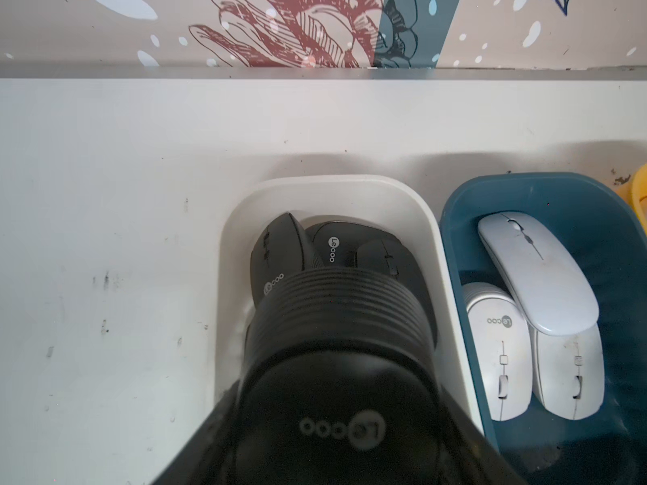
### The spot at pixel (163, 214) vs the spot at pixel (318, 354): is the first one farther from the camera? Yes or no?
yes

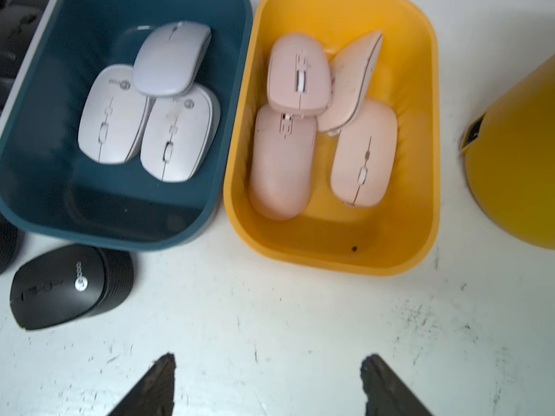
### The spot at pixel (265, 128) vs the spot at pixel (318, 263): is the first one farther from the camera? Yes or no?
yes

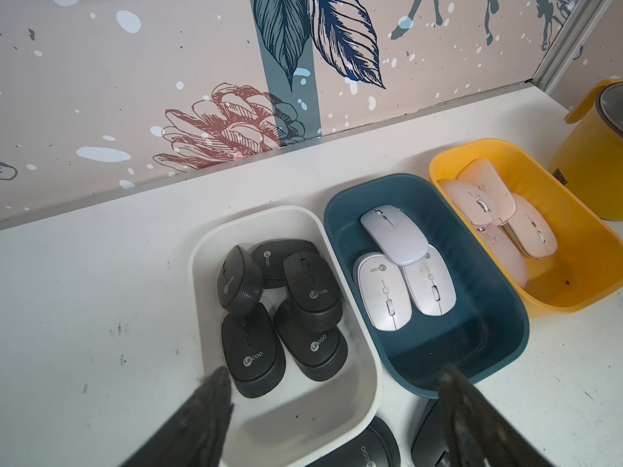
### The spot at pixel (489, 424) vs the spot at pixel (385, 90): is the first one farther from the camera? Yes or no?
no

